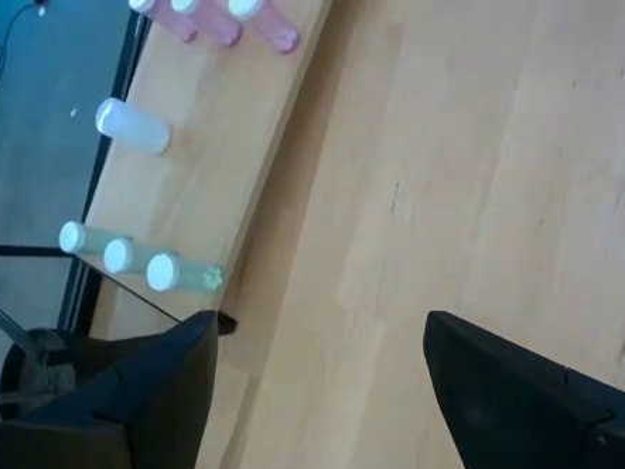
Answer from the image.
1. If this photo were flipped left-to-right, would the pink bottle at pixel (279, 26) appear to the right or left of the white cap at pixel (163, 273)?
left
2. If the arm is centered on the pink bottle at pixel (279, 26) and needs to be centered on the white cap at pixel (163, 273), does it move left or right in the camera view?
left
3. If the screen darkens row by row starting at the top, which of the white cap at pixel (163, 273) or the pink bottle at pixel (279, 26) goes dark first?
the pink bottle
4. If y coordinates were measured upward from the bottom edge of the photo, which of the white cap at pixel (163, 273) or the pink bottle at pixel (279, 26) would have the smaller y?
the white cap
